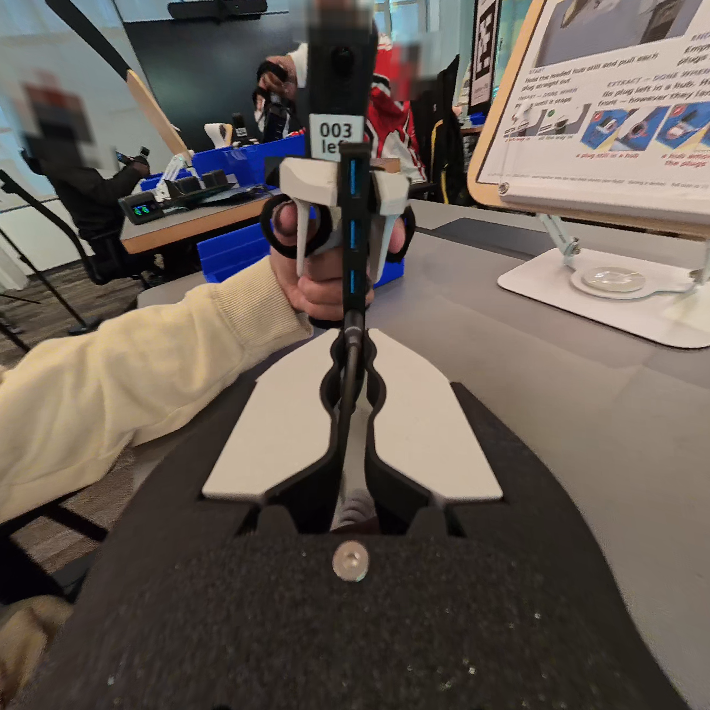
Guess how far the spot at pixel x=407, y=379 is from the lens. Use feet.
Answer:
It's roughly 0.3 feet from the lens.
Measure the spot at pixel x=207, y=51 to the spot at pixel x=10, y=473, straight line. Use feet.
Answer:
Around 13.6 feet.
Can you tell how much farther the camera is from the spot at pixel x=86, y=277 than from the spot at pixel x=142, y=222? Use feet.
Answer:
The spot at pixel x=86, y=277 is farther by 9.0 feet.
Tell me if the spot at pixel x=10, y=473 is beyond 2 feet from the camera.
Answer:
no
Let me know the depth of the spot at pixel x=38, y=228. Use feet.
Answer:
I'd say 12.0 feet.
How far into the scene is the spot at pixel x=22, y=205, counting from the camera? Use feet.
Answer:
Roughly 11.6 feet from the viewpoint.
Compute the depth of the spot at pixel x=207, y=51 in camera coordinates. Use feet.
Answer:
9.4 feet.
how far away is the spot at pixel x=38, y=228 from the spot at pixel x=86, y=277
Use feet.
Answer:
About 3.3 feet, straight-line.
